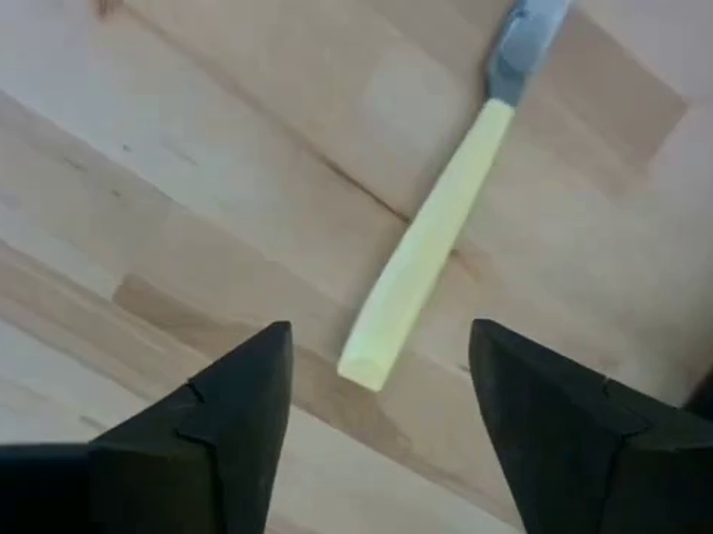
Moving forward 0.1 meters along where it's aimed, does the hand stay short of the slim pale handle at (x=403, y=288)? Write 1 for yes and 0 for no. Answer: 0
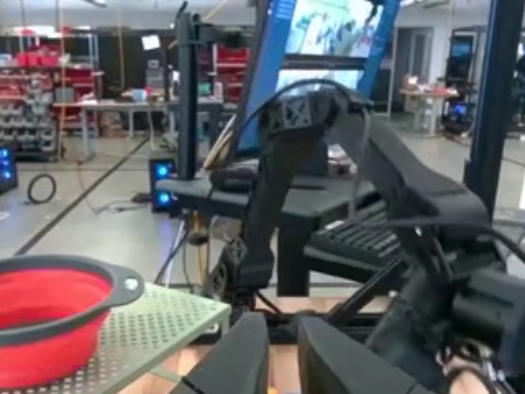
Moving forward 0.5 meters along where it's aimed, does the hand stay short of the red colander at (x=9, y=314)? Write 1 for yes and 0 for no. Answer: 0
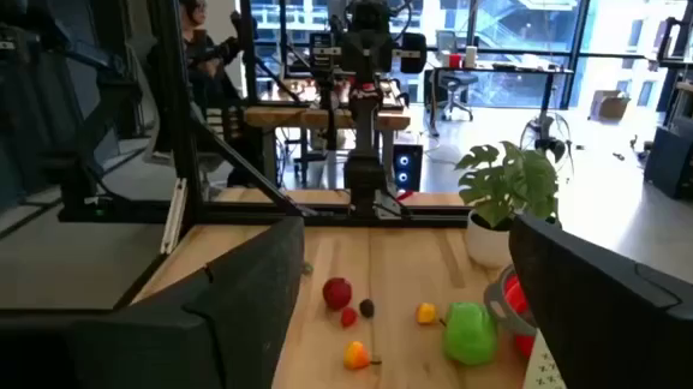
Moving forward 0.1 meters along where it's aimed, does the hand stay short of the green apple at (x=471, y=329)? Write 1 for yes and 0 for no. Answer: 1
